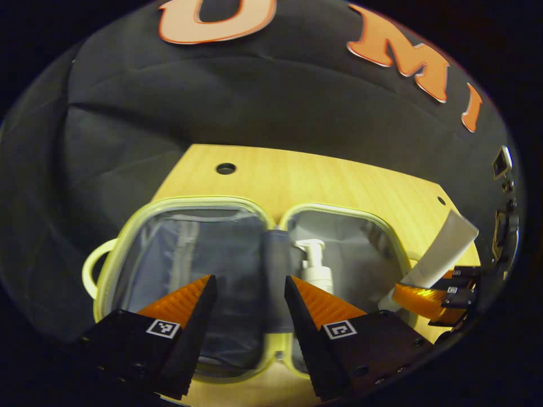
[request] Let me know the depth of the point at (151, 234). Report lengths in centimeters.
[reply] roughly 26.6cm
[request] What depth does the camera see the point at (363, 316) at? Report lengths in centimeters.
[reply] roughly 7.0cm
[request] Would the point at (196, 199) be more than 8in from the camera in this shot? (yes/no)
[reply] yes
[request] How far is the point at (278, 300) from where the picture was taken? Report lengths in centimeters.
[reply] roughly 18.5cm
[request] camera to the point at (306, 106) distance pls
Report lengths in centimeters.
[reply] roughly 40.8cm
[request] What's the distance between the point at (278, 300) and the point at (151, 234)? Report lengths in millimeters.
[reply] roughly 246mm
